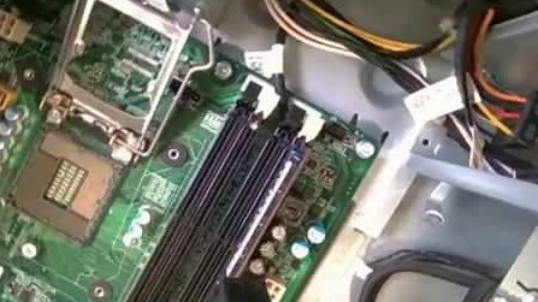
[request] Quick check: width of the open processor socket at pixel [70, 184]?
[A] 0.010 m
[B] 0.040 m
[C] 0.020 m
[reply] B
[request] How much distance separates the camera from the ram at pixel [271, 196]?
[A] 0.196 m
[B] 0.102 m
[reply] A
